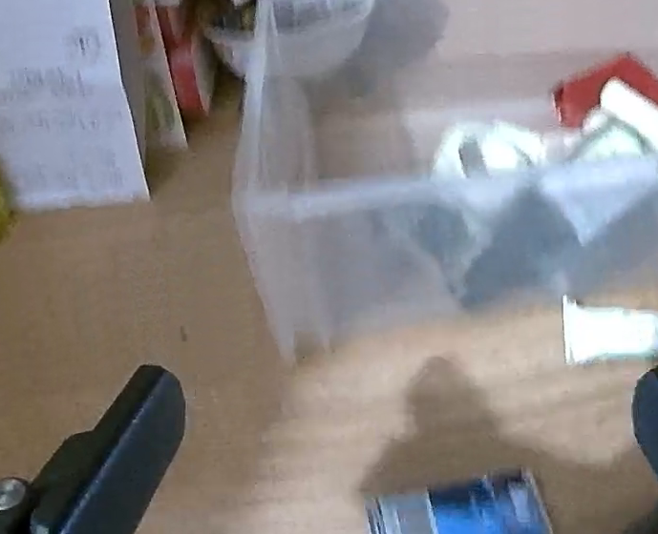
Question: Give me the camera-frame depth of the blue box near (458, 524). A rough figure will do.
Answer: 0.16 metres

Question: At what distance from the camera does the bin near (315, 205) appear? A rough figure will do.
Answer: 0.16 metres

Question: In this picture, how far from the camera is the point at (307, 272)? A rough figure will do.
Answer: 0.18 metres

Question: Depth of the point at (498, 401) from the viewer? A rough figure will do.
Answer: 0.19 metres

